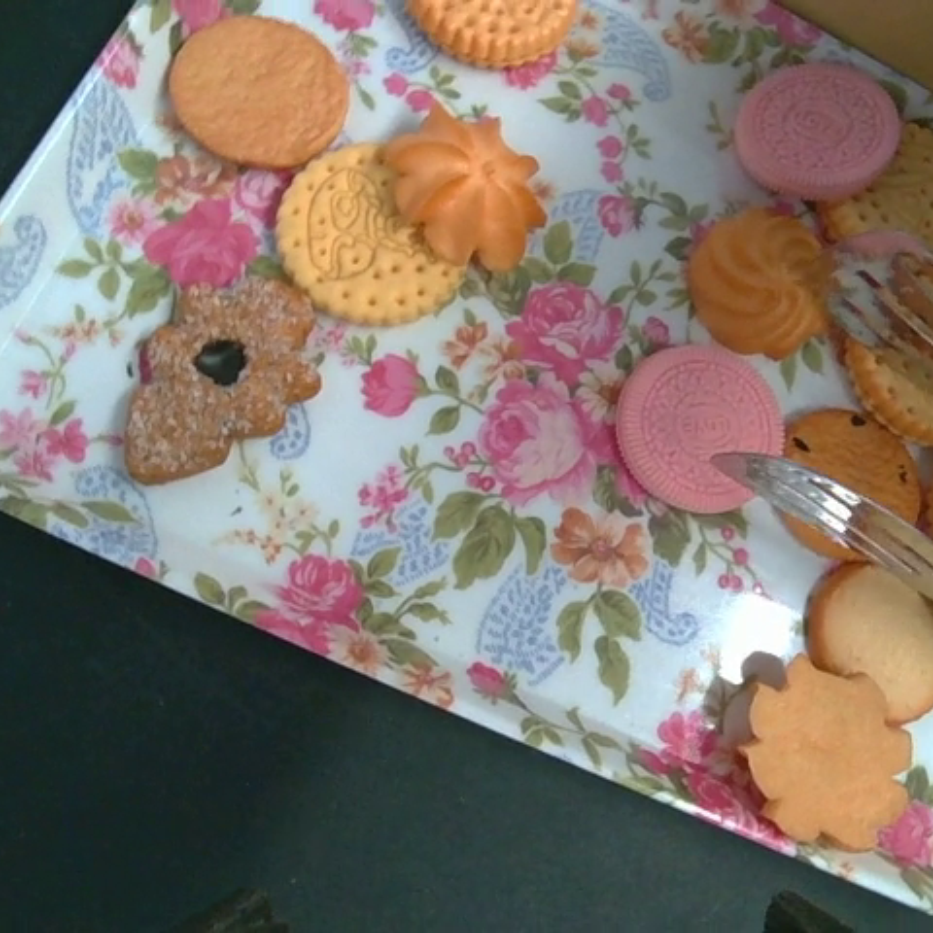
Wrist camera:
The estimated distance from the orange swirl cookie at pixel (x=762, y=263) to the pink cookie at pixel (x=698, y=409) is 0.042 m.
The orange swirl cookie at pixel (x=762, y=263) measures 0.040 m across.
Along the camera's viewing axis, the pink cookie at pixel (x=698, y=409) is 0.218 m out.
